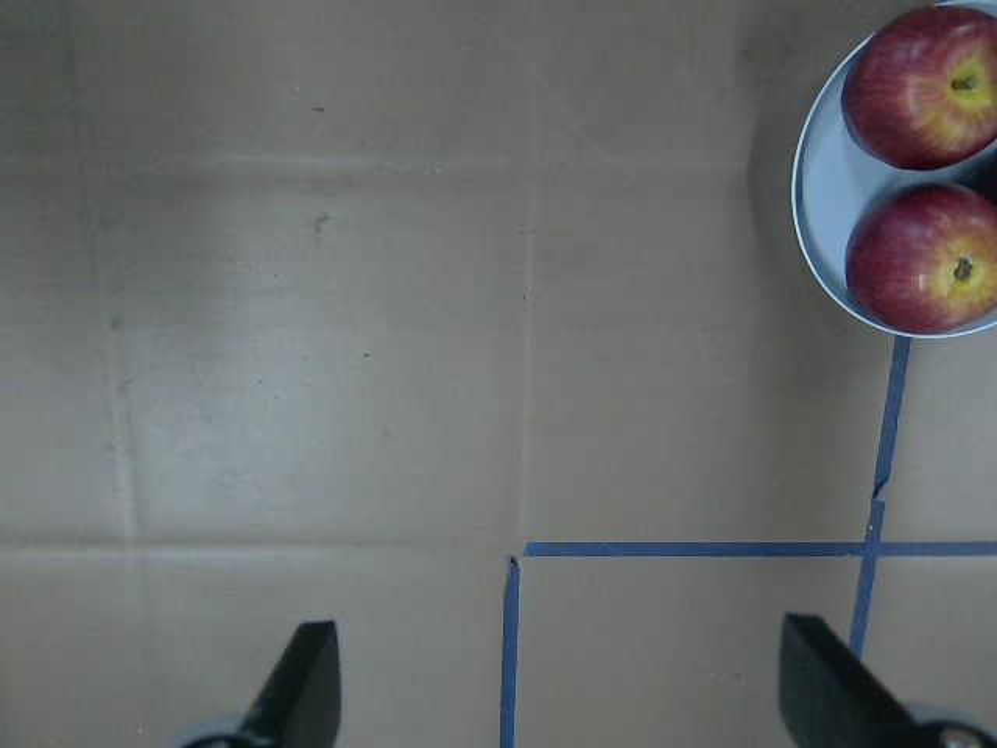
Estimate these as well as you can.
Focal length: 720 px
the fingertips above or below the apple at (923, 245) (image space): below
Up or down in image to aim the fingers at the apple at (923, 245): up
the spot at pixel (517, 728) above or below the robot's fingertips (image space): below
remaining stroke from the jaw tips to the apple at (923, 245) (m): 0.219
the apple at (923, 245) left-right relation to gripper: right
